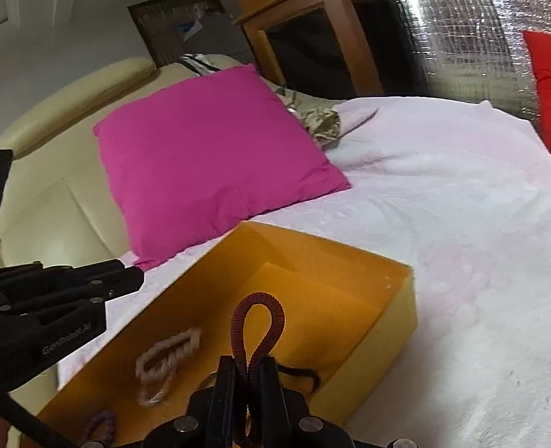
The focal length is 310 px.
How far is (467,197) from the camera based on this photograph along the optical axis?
1.177 feet

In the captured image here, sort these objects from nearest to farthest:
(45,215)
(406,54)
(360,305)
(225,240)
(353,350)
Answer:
1. (353,350)
2. (360,305)
3. (225,240)
4. (45,215)
5. (406,54)

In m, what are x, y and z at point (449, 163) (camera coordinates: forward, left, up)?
(0.440, -0.286, 0.111)

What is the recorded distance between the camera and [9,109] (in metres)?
2.603

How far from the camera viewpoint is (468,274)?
0.241m

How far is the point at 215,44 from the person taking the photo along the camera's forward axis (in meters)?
3.854

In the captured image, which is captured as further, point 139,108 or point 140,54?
point 140,54

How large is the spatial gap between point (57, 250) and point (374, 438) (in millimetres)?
606

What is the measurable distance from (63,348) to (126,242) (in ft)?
1.536

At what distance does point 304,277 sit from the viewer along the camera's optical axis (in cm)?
29.9

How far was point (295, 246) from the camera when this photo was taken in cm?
28.1

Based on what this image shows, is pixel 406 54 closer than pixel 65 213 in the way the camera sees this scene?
No

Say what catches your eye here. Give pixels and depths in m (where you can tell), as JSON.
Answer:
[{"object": "red coiled band", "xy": [257, 327]}, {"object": "orange box", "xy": [398, 303], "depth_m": 0.166}]

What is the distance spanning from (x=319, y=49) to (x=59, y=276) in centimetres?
91.7

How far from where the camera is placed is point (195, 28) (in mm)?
3748

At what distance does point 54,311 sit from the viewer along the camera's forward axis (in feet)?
0.388

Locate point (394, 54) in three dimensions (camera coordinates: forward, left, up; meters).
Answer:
(0.805, -0.378, 0.548)

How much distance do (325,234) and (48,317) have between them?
1.029 feet
